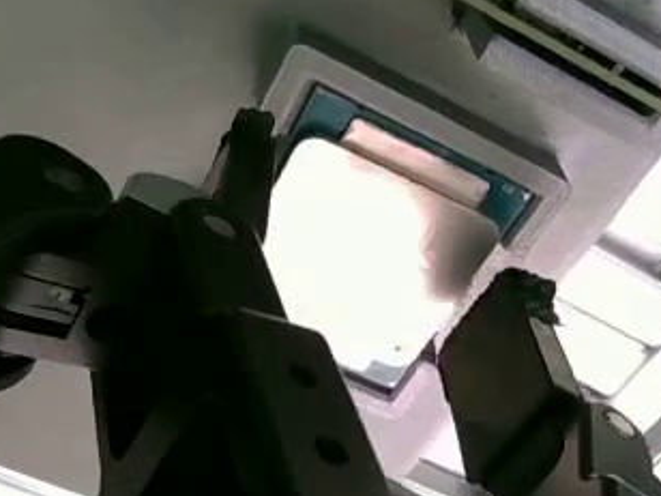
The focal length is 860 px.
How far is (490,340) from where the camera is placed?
0.145m

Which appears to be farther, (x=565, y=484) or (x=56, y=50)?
(x=56, y=50)

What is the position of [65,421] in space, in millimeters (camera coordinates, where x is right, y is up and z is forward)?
(-65, -43, 205)

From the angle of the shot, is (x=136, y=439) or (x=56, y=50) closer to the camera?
(x=136, y=439)

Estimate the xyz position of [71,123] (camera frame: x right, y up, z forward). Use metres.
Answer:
(-0.051, 0.024, 0.167)

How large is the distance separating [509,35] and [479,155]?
0.088 feet

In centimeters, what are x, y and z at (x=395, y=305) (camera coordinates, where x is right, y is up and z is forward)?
(1.3, -1.2, 16.9)

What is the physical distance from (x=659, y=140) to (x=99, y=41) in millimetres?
108

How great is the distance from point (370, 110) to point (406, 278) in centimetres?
3.4

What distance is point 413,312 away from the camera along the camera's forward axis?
0.558 feet

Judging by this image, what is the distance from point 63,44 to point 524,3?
0.084 meters

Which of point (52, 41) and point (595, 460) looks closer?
point (595, 460)

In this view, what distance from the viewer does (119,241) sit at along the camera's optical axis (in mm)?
106

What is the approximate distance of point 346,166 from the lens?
0.155 meters

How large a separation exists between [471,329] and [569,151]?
0.042 meters

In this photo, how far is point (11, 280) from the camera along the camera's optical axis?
9.8 cm

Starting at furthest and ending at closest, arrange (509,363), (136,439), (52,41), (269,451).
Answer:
(52,41)
(509,363)
(136,439)
(269,451)

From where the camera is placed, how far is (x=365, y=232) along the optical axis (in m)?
0.161

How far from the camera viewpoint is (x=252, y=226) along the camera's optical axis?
115mm

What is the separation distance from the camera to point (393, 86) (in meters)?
0.153

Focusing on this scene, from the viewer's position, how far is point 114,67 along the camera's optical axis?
0.530 feet

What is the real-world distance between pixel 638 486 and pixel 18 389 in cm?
14.7

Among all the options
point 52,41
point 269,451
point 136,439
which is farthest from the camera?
point 52,41
